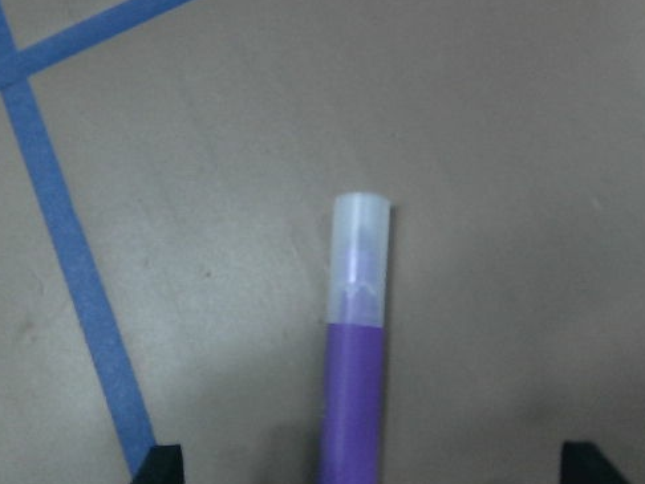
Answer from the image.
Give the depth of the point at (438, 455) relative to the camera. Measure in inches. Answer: About 6.5 inches
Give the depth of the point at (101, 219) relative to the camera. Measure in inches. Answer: About 7.4 inches
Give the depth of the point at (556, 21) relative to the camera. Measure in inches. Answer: About 7.1 inches
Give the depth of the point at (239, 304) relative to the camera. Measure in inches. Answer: About 7.0 inches
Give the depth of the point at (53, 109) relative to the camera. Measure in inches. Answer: About 7.7 inches
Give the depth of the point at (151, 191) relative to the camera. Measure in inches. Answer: About 7.4 inches
